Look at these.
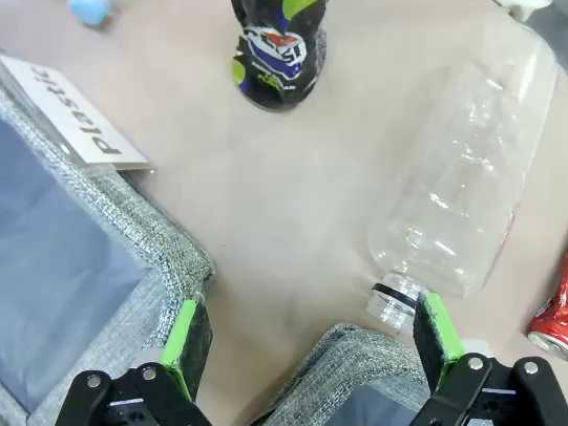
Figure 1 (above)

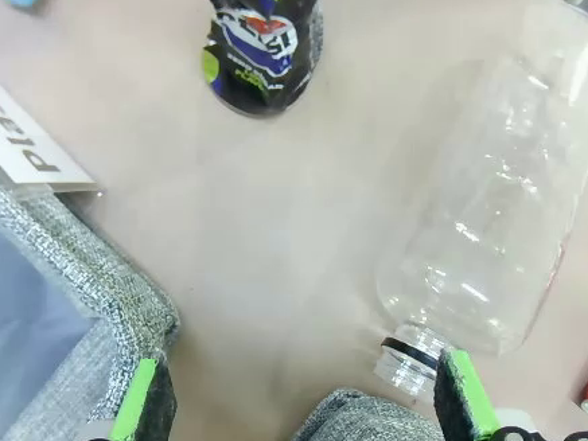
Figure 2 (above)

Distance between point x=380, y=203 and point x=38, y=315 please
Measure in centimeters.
19.6 cm
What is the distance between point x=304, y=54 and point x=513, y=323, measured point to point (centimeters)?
19.8 cm
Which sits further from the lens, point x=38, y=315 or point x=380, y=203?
point x=380, y=203
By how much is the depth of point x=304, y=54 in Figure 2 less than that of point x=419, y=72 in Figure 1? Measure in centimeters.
5.6 cm
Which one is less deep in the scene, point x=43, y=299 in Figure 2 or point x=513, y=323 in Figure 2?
point x=43, y=299 in Figure 2
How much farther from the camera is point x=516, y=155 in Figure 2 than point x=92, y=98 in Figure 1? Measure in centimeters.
3.9 cm
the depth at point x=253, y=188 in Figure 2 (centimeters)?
26.4 cm
